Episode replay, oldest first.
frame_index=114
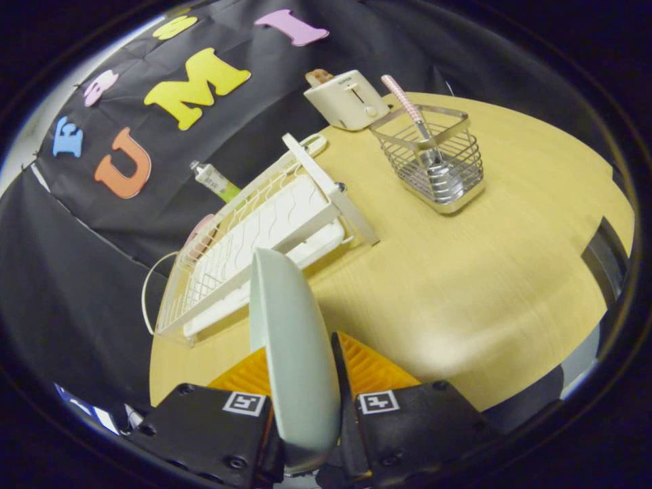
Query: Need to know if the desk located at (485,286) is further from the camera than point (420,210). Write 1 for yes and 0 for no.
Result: 0
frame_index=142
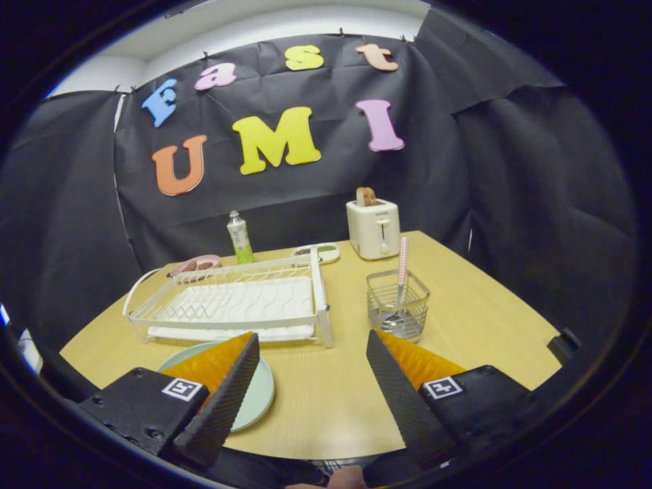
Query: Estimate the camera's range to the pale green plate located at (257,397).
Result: 20.3 centimetres
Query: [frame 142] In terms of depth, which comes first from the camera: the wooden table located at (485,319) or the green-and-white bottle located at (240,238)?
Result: the wooden table
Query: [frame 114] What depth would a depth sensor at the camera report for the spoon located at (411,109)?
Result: 17.8 centimetres
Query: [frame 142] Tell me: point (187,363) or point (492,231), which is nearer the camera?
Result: point (187,363)
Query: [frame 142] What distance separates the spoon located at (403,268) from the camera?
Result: 32.5 centimetres
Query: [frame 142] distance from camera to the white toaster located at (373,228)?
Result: 58.7 centimetres
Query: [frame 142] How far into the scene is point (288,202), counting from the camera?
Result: 92.4 centimetres
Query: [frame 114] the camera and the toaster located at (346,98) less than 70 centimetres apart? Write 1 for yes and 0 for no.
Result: 1
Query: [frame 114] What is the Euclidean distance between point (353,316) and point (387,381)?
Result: 13.2 centimetres
